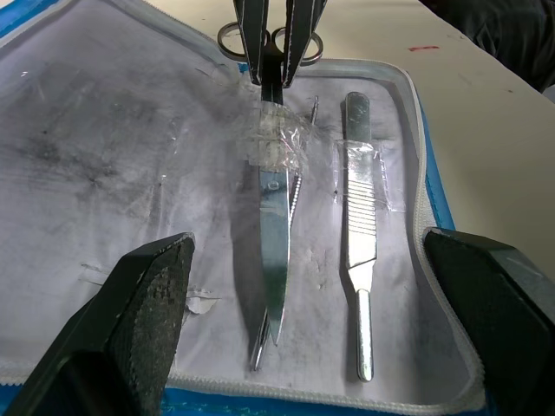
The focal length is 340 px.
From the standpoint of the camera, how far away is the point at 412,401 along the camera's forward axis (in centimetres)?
7.4

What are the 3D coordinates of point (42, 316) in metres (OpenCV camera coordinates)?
(-0.058, 0.027, 0.081)

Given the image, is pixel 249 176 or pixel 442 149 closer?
pixel 249 176

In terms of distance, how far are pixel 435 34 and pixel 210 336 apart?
0.818 feet

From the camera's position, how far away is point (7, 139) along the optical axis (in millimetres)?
115

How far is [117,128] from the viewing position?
0.128m

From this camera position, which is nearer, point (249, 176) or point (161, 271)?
point (161, 271)

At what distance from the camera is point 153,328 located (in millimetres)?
67

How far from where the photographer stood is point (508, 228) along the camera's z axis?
115 mm

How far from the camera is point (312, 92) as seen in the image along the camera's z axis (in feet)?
0.535

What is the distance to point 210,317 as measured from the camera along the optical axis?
3.45 inches

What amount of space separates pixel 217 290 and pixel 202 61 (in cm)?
13.3

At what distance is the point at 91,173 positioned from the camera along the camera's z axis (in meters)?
0.112

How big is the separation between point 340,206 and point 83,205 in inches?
3.20

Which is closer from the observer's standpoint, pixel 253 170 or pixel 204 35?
pixel 253 170

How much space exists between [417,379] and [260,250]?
0.052 m

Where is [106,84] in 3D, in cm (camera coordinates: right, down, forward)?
(-7.5, -5.3, 14.4)
